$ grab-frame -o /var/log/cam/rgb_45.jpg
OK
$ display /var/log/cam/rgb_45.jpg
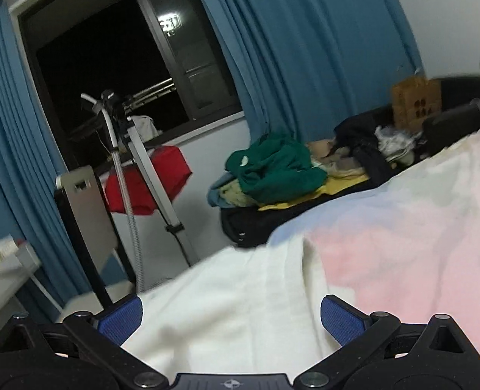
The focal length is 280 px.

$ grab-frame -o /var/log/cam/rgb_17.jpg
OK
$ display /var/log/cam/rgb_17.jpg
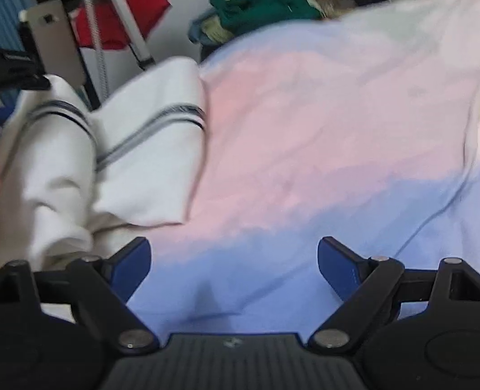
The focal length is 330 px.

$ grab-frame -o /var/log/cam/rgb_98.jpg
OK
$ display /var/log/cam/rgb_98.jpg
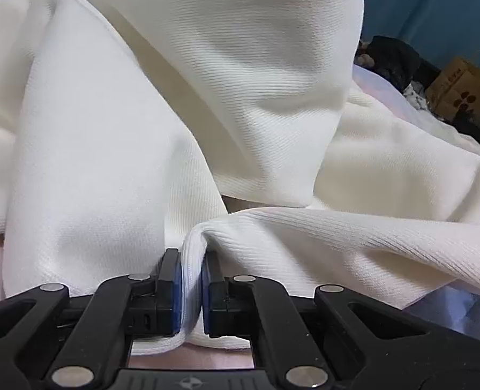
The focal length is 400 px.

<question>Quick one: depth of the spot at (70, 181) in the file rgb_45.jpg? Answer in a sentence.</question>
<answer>The image puts the spot at (70, 181) in the file rgb_45.jpg at a depth of 0.84 meters.</answer>
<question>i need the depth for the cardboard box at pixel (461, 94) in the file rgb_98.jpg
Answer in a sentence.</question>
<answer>The image puts the cardboard box at pixel (461, 94) in the file rgb_98.jpg at a depth of 1.65 meters.</answer>
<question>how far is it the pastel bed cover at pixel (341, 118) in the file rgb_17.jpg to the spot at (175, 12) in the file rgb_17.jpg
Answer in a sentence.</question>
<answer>From the pastel bed cover at pixel (341, 118) in the file rgb_17.jpg to the spot at (175, 12) in the file rgb_17.jpg it is 1.46 meters.</answer>
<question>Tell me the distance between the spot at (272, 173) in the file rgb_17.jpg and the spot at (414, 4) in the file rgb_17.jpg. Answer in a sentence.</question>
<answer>The vector from the spot at (272, 173) in the file rgb_17.jpg to the spot at (414, 4) in the file rgb_17.jpg has a length of 0.47 meters.</answer>
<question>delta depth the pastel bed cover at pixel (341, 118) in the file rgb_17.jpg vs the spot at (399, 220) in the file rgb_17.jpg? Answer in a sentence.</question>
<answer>Depth-wise, the pastel bed cover at pixel (341, 118) in the file rgb_17.jpg exceeds the spot at (399, 220) in the file rgb_17.jpg by 0.11 meters.</answer>
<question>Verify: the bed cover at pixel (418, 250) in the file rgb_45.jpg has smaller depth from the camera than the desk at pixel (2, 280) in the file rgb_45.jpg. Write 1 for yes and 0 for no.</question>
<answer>1</answer>
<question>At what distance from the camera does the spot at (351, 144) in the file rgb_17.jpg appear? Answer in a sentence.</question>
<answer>The depth at the spot at (351, 144) in the file rgb_17.jpg is 0.31 meters.</answer>
